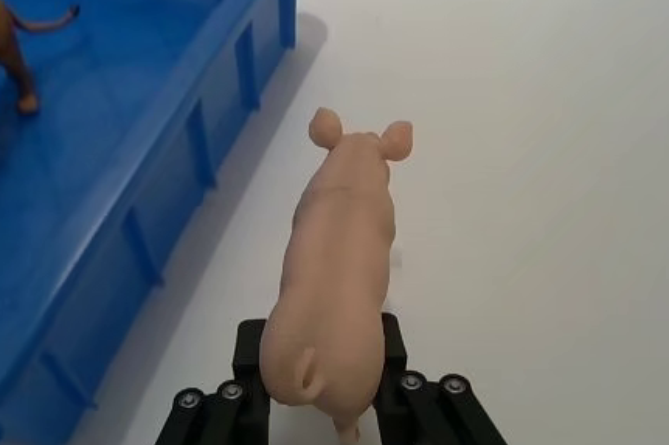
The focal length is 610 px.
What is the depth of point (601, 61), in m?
0.308
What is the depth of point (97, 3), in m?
0.322
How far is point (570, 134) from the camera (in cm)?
27.6
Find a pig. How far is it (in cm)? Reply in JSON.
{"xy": [322, 337], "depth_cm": 14.7}
